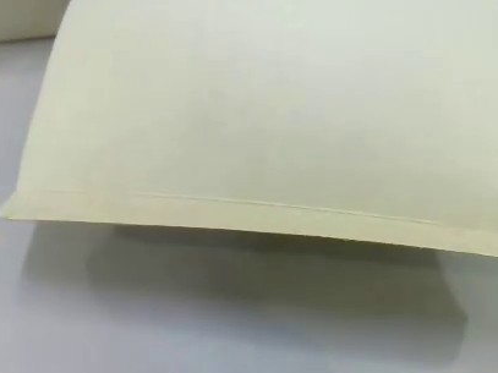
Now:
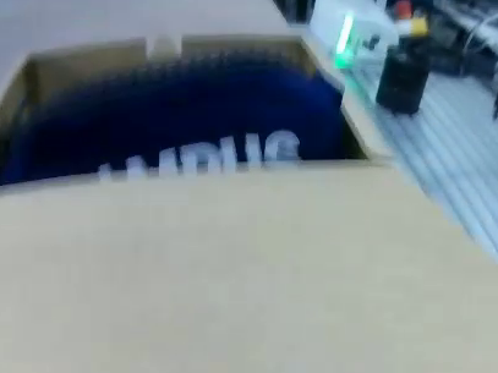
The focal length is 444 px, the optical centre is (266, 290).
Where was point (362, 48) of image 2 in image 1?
out of view
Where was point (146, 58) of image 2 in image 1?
out of view
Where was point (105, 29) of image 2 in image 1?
out of view
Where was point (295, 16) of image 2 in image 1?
out of view
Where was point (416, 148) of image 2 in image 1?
out of view
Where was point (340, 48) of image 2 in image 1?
out of view
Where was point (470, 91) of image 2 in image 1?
out of view
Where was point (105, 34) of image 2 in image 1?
out of view
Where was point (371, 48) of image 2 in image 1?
out of view
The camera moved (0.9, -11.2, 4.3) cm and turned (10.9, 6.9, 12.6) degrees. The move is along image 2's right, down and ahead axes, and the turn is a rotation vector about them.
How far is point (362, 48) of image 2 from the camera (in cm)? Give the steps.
Match in image 1: out of view, so can't triangulate
Depth ≈ 77.3 cm
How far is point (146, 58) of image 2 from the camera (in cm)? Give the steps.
Match in image 1: out of view, so can't triangulate
Depth ≈ 31.3 cm
